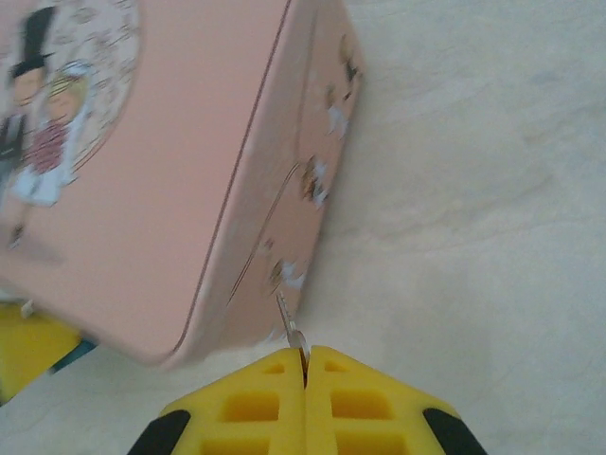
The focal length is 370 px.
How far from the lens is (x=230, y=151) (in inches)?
5.10

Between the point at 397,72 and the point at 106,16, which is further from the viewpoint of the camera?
the point at 397,72

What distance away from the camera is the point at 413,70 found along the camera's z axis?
0.710ft

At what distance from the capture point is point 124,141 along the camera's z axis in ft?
0.494

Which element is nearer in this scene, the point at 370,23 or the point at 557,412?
the point at 557,412

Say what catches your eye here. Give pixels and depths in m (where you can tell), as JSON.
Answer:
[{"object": "key", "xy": [293, 327]}, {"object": "tin", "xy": [189, 161], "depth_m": 0.135}]

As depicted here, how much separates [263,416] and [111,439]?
0.241 metres

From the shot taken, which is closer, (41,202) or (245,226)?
(245,226)

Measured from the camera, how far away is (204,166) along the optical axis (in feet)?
0.434

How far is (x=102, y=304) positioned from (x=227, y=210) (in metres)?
0.061

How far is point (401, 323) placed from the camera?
198 millimetres

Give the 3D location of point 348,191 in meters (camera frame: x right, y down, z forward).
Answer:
(0.030, -0.022, 0.220)

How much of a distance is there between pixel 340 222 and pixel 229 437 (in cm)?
16.8

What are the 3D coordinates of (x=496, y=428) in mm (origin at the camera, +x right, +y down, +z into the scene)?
(95, 96, 176)

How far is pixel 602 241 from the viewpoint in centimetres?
17.3

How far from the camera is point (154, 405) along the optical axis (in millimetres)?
244

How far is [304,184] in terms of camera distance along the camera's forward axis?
0.176 meters
